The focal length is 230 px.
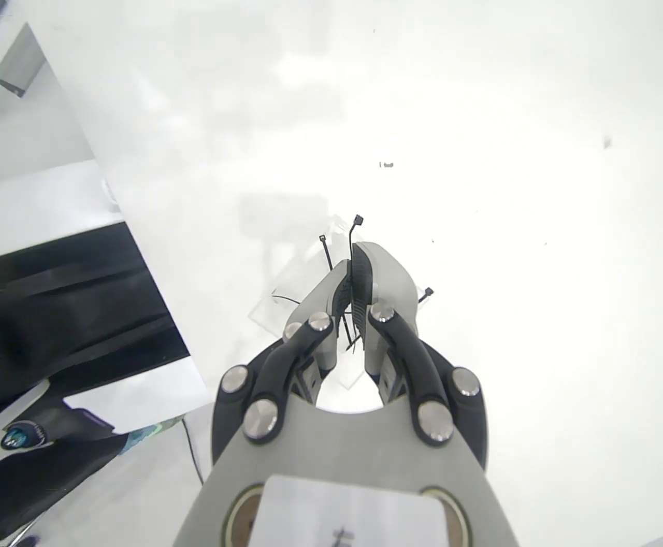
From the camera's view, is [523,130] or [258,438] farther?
[523,130]

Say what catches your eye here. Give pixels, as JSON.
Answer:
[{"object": "clear plastic sheet", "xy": [289, 283]}, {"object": "thin black zip tie", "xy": [358, 220]}]

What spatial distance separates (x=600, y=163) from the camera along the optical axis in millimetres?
216

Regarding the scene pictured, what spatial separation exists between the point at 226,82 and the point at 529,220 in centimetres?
28.4

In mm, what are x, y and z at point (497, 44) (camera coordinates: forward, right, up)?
(194, 123, 177)

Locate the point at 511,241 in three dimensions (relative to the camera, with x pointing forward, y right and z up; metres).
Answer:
(0.217, 0.151, 0.014)

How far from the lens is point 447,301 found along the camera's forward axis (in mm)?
218

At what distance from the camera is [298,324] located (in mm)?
90

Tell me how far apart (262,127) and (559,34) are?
0.872ft

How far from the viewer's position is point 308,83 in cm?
18.3

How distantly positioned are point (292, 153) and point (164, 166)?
0.321 feet

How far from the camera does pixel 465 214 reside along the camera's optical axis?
0.21 meters

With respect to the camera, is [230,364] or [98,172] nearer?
[230,364]

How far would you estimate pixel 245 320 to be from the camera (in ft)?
0.66

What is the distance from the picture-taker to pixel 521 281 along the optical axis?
22.3 centimetres

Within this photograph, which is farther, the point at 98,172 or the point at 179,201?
the point at 98,172

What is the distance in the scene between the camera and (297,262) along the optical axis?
199 millimetres

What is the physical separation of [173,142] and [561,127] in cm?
32.9
